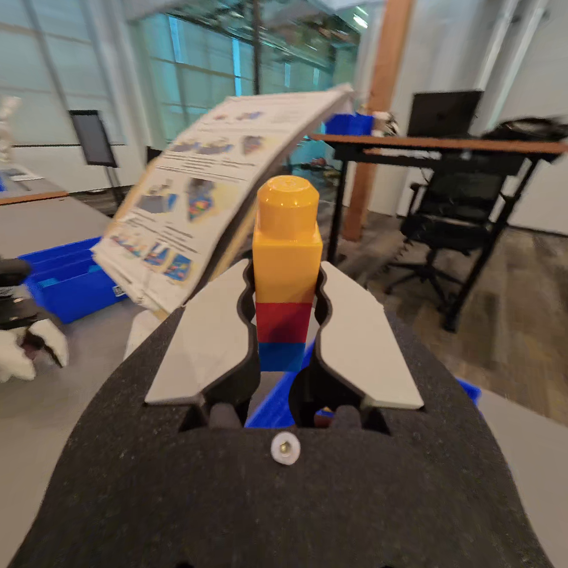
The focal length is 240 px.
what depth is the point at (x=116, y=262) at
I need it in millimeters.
Around 381 mm.
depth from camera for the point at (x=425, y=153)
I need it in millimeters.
It's about 1710 mm away.
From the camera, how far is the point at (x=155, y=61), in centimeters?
The point at (x=155, y=61) sits about 414.1 cm away.
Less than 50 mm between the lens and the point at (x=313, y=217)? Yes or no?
no
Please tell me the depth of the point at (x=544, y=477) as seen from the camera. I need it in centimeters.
Estimated at 30.5 cm.
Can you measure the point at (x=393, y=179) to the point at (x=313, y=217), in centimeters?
Looks like 406.3 cm.
